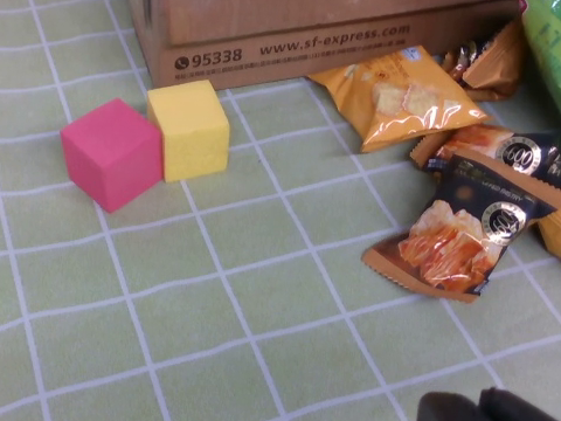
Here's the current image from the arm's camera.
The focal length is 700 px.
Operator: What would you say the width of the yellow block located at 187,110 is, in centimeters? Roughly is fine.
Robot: Approx. 3 cm.
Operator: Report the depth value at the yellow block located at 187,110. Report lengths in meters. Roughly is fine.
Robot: Approx. 0.38 m.
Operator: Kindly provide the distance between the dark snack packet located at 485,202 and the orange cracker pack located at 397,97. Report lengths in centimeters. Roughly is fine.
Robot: Approx. 9 cm.
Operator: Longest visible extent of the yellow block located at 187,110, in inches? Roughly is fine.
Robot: Approx. 2 in.
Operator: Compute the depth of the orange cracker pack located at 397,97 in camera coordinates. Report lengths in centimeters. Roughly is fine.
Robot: Approx. 40 cm.
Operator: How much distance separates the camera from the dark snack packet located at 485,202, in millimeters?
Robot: Approx. 353 mm.
